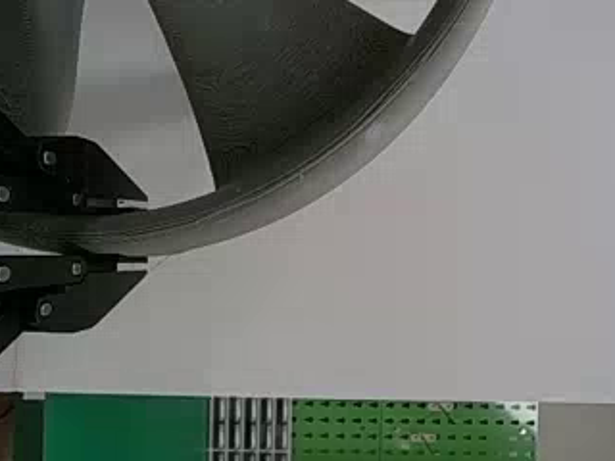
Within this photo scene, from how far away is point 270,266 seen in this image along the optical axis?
38.5cm

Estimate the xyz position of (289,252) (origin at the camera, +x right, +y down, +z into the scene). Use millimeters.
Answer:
(-17, 20, 385)

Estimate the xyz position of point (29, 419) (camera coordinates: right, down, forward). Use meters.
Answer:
(-0.265, 0.181, 0.393)

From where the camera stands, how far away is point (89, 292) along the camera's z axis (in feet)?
0.403

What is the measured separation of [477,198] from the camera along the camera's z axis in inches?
15.11

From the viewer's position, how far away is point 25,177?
10.8 centimetres

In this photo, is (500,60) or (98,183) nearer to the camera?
(98,183)

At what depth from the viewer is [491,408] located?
1.260 metres

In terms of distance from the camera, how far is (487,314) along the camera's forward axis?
0.387m

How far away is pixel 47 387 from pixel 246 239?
0.766 ft

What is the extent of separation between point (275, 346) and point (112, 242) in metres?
0.283

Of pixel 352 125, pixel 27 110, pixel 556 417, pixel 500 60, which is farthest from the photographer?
pixel 556 417

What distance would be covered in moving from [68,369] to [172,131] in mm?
243

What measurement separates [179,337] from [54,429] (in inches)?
6.42

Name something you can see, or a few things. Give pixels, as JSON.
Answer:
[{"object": "wheel", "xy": [270, 218]}]

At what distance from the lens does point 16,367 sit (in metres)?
0.386

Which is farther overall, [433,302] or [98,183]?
[433,302]

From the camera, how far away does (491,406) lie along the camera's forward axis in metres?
1.261
